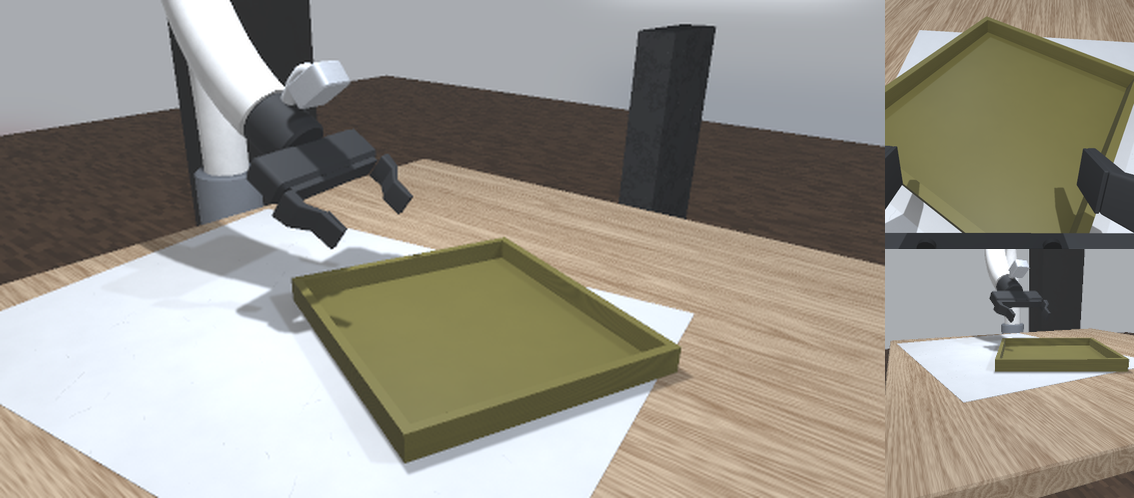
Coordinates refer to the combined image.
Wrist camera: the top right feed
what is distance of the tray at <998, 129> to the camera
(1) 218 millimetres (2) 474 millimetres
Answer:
1
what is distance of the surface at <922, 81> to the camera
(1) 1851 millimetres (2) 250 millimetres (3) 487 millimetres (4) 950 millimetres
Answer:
2
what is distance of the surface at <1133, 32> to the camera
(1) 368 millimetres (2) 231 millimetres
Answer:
1
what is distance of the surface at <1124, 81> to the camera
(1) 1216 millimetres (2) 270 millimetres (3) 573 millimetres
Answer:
2
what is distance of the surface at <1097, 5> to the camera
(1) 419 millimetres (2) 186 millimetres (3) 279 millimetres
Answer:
1
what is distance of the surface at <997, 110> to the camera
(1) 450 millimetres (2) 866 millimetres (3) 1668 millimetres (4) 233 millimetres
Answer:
4
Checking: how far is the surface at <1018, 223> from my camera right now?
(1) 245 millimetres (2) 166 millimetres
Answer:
2
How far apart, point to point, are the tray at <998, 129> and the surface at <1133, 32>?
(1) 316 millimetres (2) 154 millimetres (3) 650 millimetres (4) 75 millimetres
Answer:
1
